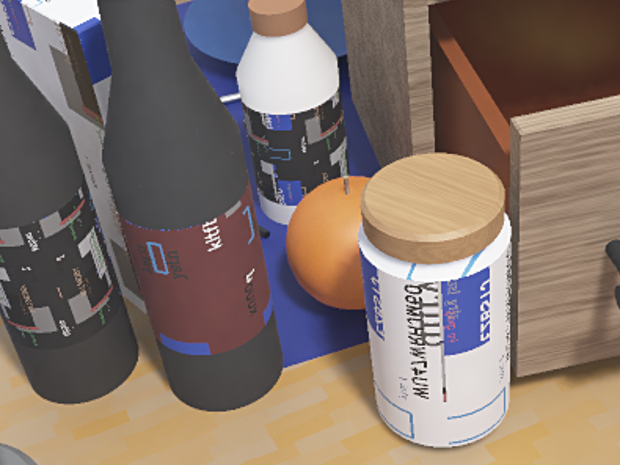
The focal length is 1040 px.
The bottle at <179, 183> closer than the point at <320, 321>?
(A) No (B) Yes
(B) Yes
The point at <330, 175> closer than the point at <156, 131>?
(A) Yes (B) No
(B) No
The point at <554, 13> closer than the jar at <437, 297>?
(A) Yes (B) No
(B) No
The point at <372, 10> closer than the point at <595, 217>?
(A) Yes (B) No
(B) No
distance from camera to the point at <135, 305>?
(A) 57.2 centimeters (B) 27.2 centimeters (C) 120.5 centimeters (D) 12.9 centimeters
(A) 57.2 centimeters
